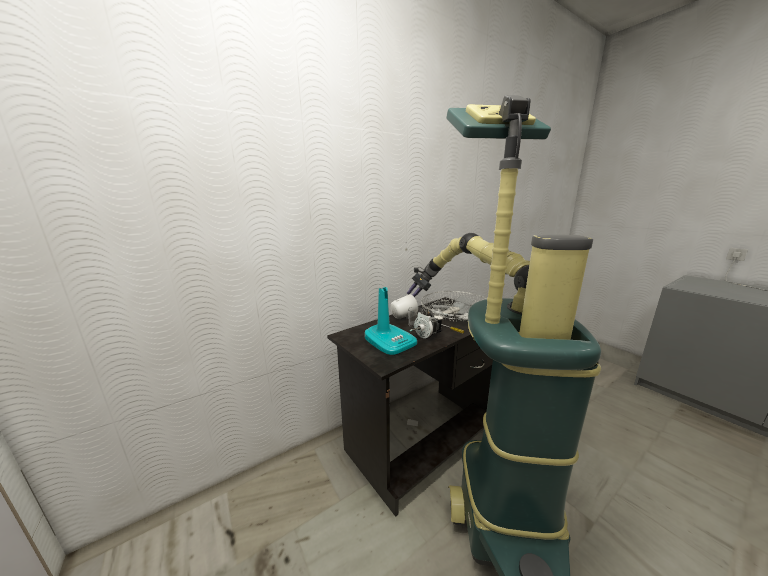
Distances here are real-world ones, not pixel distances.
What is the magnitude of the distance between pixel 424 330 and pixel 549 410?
61.7 cm

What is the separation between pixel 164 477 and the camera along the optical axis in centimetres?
131.4

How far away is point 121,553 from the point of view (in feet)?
3.868

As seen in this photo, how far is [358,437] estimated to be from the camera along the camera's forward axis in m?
1.458

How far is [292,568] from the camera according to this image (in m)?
1.125

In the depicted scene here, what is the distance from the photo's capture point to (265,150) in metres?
1.214

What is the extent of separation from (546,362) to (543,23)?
2439 millimetres

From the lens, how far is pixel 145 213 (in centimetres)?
105.0

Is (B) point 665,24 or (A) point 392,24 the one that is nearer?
(A) point 392,24

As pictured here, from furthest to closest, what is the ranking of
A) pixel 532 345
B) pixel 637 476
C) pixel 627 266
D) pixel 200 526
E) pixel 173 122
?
1. pixel 627 266
2. pixel 637 476
3. pixel 200 526
4. pixel 173 122
5. pixel 532 345

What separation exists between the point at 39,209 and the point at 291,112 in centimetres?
93.1

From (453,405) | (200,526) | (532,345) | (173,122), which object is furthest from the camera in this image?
(453,405)

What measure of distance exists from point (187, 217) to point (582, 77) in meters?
3.106

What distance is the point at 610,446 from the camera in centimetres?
165.9

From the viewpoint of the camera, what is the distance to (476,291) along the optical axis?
227.4 cm

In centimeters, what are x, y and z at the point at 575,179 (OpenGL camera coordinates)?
(183.1, 103.8, -269.6)

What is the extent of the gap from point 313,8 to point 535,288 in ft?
4.701

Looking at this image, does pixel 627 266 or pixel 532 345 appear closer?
pixel 532 345

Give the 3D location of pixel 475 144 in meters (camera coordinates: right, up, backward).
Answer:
(0.609, 0.955, -1.876)

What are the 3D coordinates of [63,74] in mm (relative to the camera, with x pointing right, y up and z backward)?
(-985, 656, -866)

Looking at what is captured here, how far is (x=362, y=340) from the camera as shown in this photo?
1365 millimetres

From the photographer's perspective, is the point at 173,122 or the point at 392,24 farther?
the point at 392,24

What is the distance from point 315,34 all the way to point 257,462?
6.972ft
